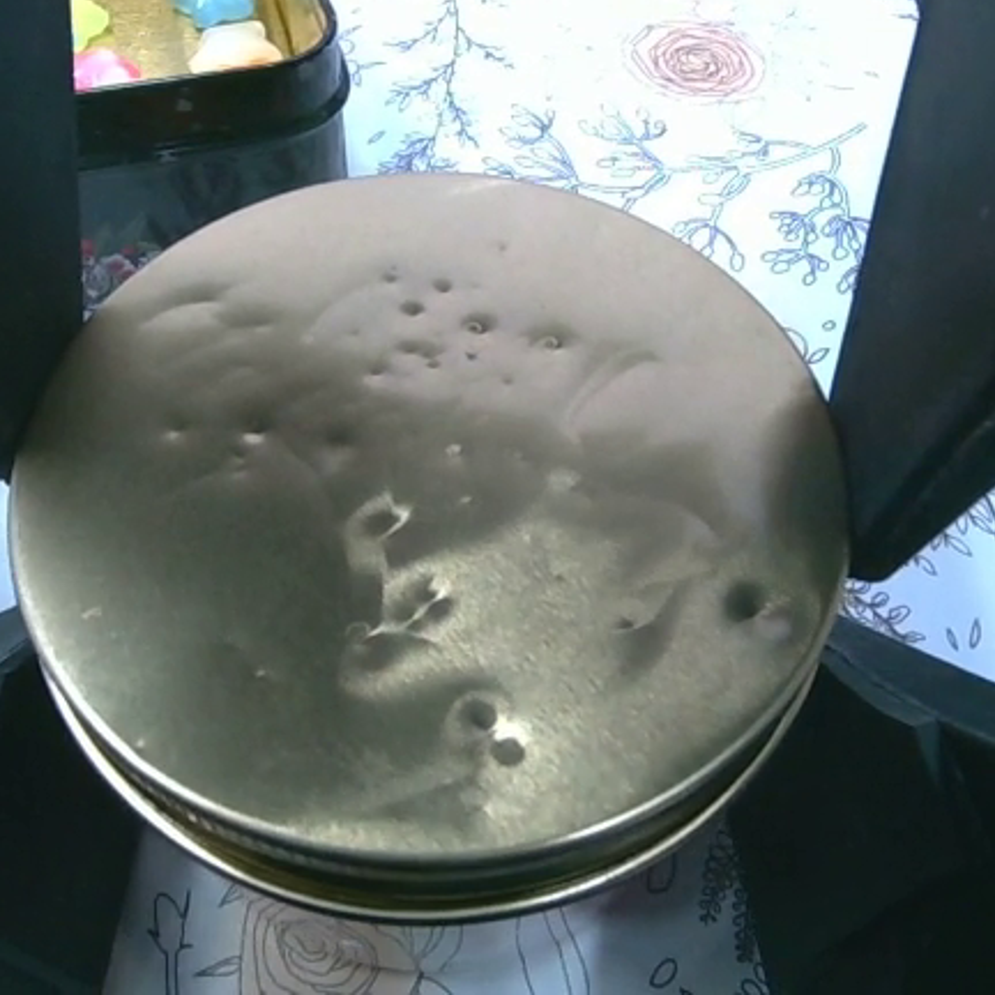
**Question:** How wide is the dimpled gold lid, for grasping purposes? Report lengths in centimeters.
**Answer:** 7.7 centimetres

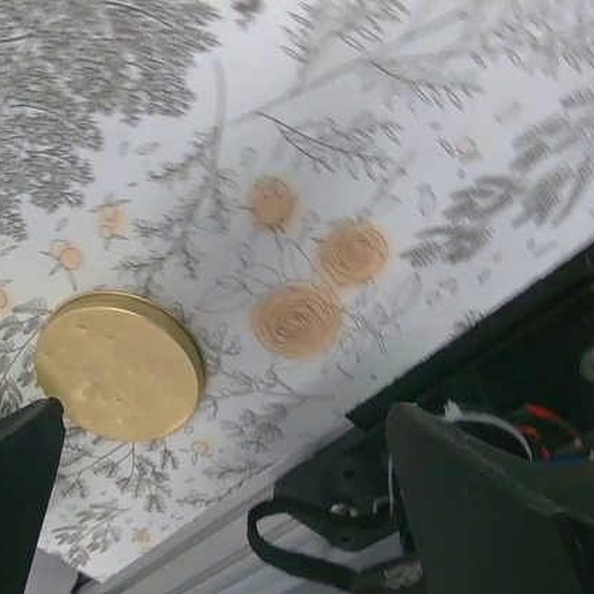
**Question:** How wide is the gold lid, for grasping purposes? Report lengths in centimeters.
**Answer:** 8.1 centimetres

